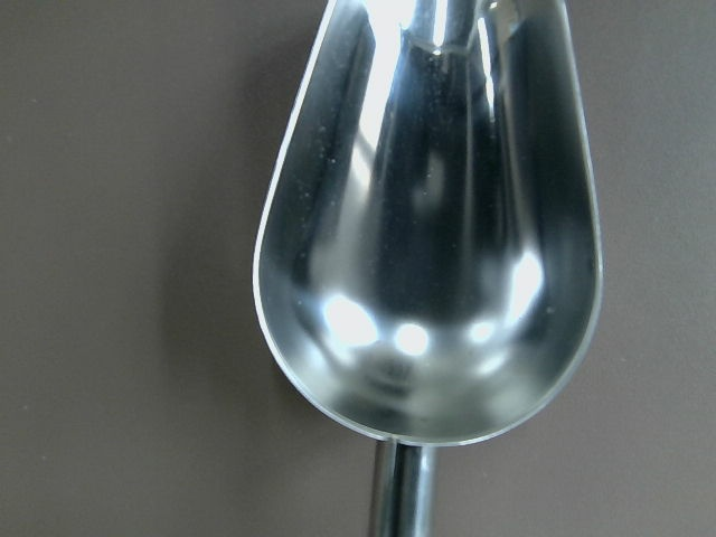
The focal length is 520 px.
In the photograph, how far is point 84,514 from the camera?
0.201m

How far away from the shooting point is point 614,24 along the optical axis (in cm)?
17.9

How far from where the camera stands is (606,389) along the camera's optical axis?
0.617ft

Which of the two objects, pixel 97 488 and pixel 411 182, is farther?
pixel 97 488

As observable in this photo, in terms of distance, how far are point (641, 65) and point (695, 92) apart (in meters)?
0.021

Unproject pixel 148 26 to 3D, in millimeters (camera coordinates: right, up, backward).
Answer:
(-76, 87, -187)

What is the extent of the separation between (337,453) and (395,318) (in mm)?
59

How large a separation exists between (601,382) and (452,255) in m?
0.073

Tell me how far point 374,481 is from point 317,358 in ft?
0.192

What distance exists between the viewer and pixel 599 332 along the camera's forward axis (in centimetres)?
18.7

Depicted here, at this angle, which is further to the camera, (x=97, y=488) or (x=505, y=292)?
(x=97, y=488)

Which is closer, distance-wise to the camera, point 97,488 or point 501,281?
point 501,281

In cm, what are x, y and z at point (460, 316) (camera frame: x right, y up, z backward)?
(3.5, -1.7, -17.9)

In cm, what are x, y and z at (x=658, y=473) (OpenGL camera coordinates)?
(11.0, -7.6, -19.0)

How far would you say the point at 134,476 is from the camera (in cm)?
19.9

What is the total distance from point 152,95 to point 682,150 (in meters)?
0.190

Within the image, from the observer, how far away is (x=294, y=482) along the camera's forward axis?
0.197 metres

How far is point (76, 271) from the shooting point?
0.194m

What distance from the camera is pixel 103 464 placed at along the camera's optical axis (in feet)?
0.654

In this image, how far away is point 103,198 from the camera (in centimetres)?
19.2

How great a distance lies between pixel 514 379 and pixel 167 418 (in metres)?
0.129
